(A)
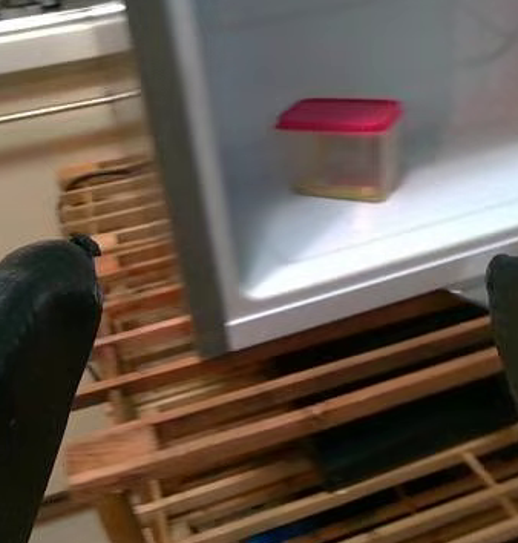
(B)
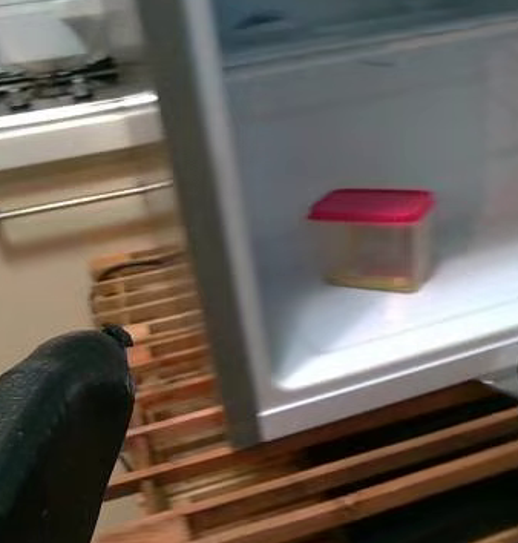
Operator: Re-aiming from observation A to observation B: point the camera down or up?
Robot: Up
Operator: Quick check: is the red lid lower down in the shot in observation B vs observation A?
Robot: Yes
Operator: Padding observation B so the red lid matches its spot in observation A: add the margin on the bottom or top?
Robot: Bottom
